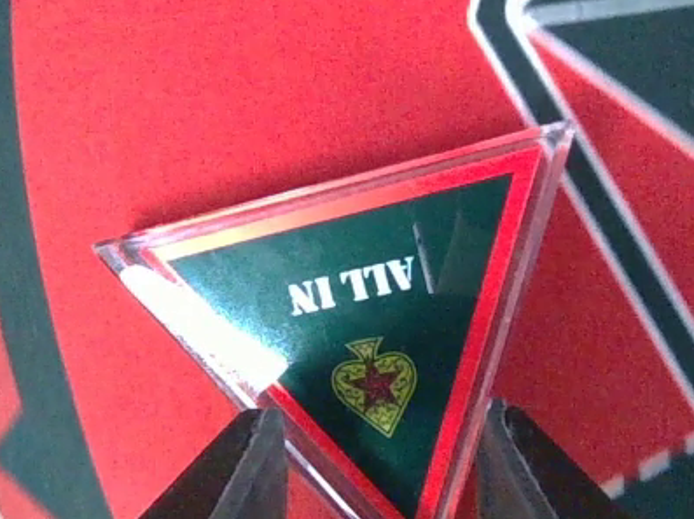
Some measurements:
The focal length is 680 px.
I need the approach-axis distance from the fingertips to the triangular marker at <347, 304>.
0.5 in

